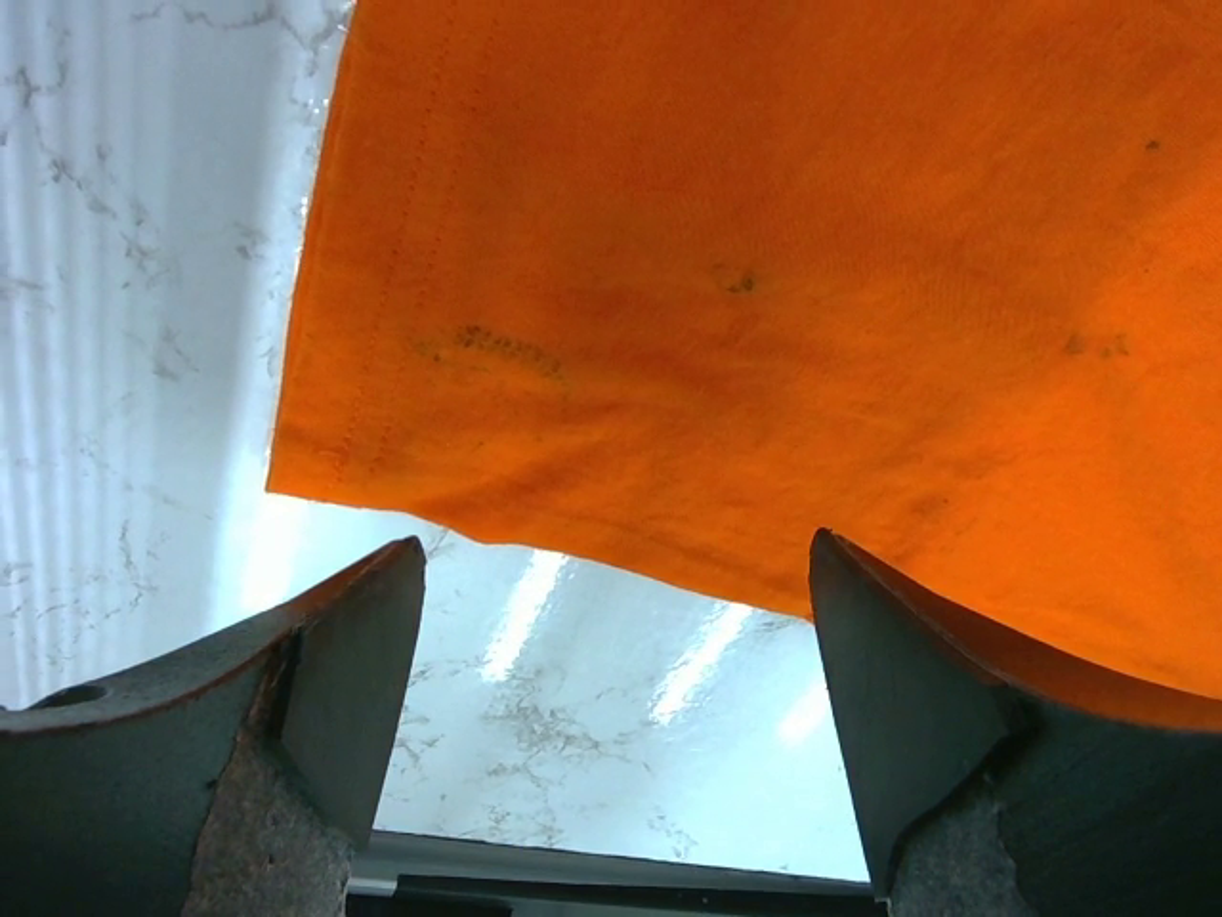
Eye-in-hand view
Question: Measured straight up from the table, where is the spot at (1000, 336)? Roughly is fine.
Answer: 0 mm

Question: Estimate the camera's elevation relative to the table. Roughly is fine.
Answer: 137 mm

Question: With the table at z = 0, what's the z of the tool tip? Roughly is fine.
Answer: 31 mm

